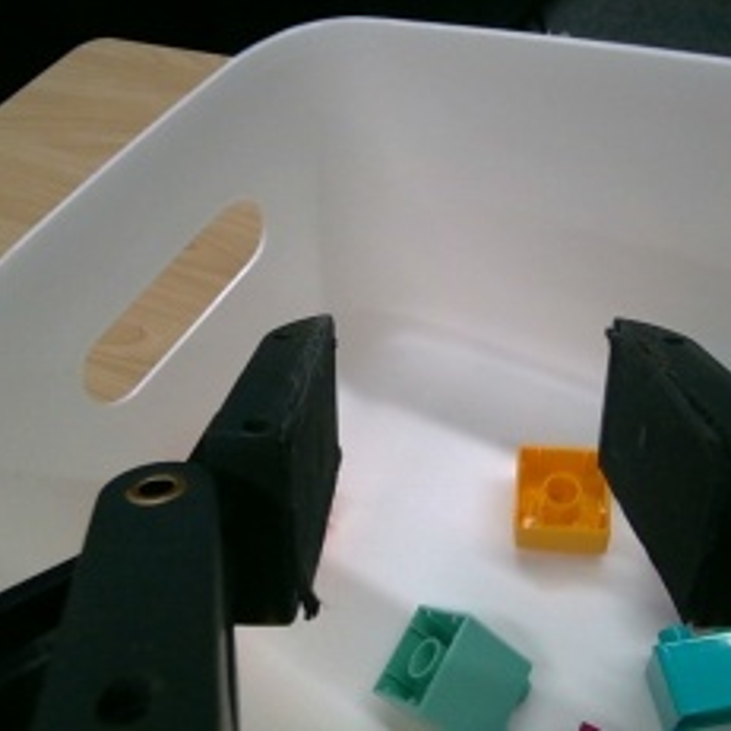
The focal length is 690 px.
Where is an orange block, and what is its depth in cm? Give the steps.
Pixel: (564, 501)
Edge pixels: (561, 447), (561, 549)
Apparent size = 549 - 447 = 102 px
Physical size: about 3.5 cm
Depth = focal length * physical size / apparent size = 690 * 3.5 / 102 = 23.7 cm
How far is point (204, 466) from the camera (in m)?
0.074
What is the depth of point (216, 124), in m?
0.211
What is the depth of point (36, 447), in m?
0.188
